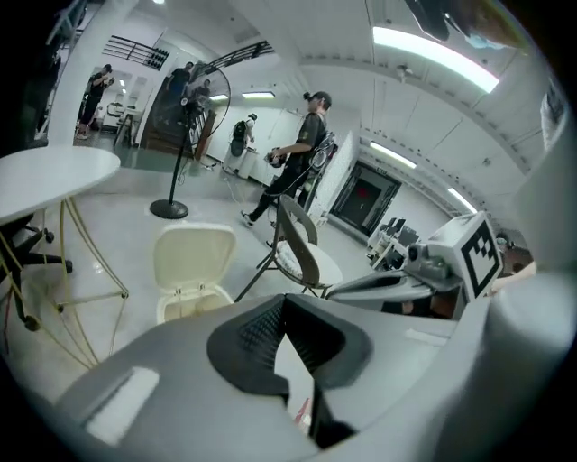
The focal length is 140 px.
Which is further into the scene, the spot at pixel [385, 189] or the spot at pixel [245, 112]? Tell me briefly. The more distant is the spot at pixel [385, 189].
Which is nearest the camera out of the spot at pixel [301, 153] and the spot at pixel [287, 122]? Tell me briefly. That would be the spot at pixel [301, 153].
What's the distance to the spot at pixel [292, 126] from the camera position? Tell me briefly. Roughly 300 cm.
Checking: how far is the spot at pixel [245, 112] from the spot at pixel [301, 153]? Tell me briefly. Looks like 428 cm.
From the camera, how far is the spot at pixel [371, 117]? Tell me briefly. Its depth is about 225 cm.
